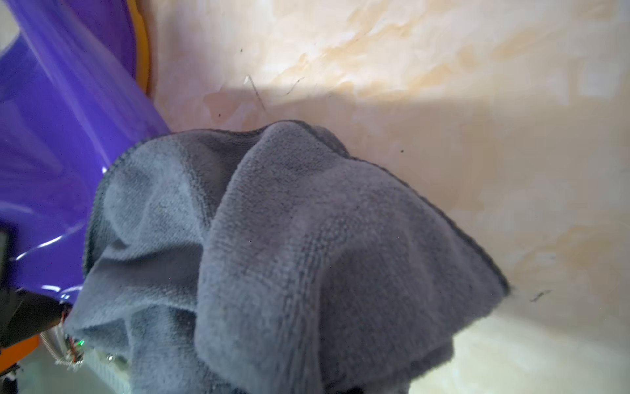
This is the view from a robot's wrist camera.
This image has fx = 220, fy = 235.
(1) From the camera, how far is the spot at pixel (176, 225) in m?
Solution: The spot at pixel (176, 225) lies at roughly 0.086m from the camera.
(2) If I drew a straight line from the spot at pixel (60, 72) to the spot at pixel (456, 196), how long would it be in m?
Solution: The spot at pixel (60, 72) and the spot at pixel (456, 196) are 0.218m apart.
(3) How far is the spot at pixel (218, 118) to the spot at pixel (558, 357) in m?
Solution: The spot at pixel (558, 357) lies at a distance from the spot at pixel (218, 118) of about 0.247m.
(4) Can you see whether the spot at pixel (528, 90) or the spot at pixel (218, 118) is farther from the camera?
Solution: Between the spot at pixel (218, 118) and the spot at pixel (528, 90), the one that lies farther from the camera is the spot at pixel (218, 118).
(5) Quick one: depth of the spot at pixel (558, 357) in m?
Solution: The range from the camera to the spot at pixel (558, 357) is 0.103m.
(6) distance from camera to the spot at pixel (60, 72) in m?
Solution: Seen from the camera, the spot at pixel (60, 72) lies at a depth of 0.116m.
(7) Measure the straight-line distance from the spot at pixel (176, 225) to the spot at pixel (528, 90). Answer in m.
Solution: The Euclidean distance from the spot at pixel (176, 225) to the spot at pixel (528, 90) measures 0.164m.
